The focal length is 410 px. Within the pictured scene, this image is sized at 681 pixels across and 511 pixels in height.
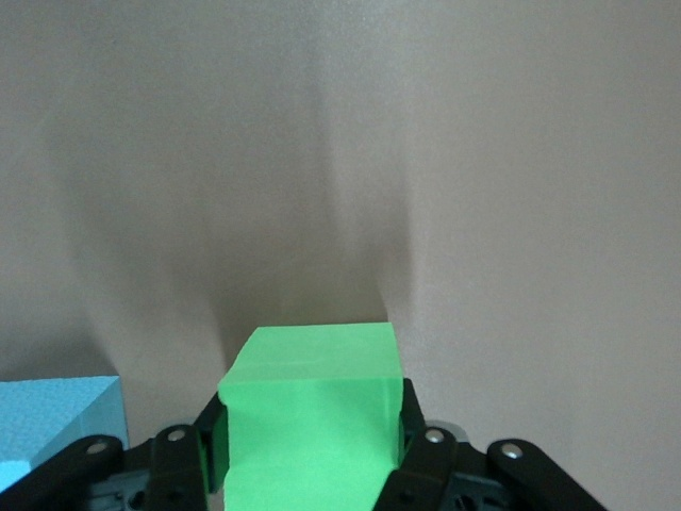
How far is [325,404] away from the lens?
131mm

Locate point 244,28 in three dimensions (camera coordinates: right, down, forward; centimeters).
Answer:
(-4.0, -9.3, 16.4)

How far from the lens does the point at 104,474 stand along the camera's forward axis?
101 millimetres

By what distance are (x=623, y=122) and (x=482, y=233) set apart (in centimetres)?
7.8

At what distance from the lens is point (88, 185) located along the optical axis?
16.9 centimetres

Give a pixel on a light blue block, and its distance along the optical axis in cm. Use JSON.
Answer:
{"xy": [53, 421], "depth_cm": 15.0}

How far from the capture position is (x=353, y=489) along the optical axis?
135mm

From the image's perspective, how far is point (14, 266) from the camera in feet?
0.566

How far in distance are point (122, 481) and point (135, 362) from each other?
0.291 ft

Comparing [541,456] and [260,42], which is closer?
[541,456]

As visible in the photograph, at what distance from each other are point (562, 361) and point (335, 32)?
180 mm

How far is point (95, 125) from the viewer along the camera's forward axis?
0.544 ft

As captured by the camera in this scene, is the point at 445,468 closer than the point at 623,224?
Yes

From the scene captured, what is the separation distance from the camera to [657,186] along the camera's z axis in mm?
186

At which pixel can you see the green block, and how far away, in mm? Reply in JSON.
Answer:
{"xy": [315, 410], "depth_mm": 131}

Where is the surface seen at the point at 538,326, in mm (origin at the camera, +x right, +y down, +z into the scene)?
(92, 31, 193)

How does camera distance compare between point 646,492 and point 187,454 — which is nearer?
point 187,454

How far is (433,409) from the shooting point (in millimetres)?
195

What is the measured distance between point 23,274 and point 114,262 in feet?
0.125
